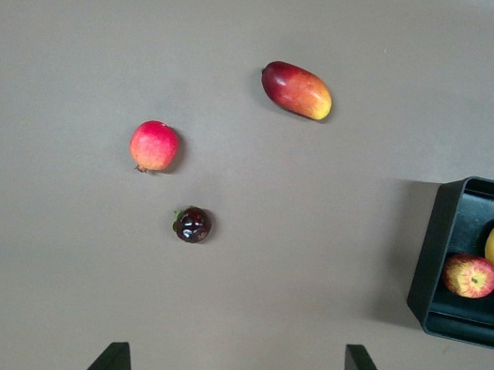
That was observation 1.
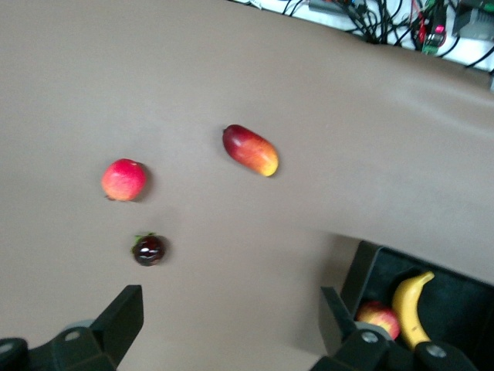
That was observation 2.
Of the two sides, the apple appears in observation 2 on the left.
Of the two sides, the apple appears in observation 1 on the right.
